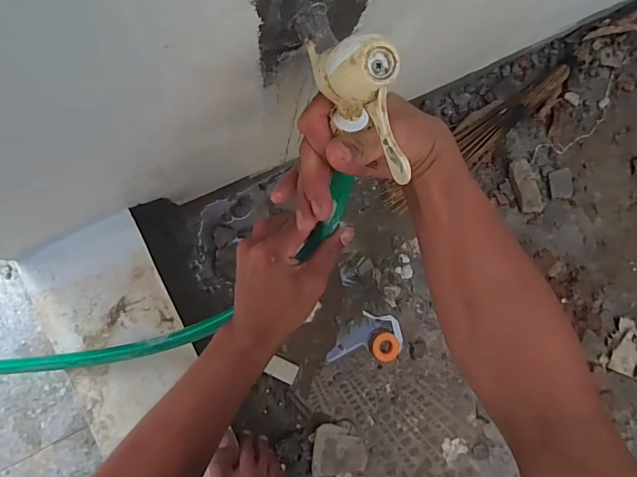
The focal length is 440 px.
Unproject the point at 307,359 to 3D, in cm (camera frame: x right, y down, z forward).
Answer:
(-2.0, 21.9, 82.4)

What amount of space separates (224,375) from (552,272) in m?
0.723

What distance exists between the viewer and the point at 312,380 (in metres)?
0.821

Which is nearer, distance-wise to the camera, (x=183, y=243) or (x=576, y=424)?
(x=576, y=424)

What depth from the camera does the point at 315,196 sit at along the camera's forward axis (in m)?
0.323

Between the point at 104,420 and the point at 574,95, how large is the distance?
3.249ft

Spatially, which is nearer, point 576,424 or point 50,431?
point 576,424

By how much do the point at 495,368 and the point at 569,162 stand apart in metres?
0.690

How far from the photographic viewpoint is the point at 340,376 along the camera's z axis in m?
0.828

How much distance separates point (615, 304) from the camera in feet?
2.975

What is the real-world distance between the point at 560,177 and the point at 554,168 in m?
0.026

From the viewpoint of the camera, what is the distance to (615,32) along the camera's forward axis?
2.869 feet

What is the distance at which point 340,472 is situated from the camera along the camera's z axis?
0.817 m

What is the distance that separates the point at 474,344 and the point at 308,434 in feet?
1.766

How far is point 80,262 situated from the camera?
1.851 feet

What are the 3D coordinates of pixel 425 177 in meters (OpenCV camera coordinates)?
(0.088, -0.051, 0.361)

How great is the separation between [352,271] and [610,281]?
531mm

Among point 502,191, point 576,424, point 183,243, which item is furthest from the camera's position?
point 502,191

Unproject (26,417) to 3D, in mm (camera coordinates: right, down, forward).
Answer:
(-509, 308, 790)

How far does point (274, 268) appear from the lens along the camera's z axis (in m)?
0.378

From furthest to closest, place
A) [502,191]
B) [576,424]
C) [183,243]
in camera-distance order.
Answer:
[502,191]
[183,243]
[576,424]

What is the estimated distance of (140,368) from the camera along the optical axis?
0.578m
